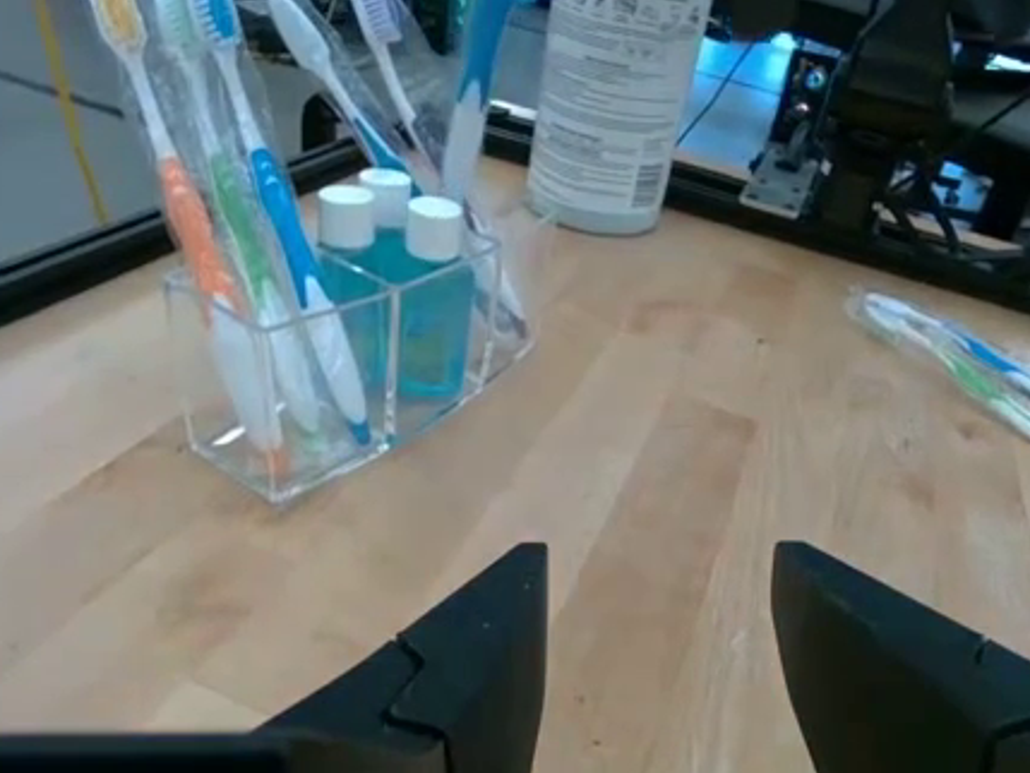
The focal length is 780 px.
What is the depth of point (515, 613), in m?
0.08
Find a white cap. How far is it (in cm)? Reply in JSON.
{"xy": [438, 222], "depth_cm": 31.6}
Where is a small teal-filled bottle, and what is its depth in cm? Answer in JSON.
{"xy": [438, 294], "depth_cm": 32.4}
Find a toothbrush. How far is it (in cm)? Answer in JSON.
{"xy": [330, 325], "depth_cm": 28.9}
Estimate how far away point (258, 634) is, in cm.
25.5
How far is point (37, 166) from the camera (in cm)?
250.3
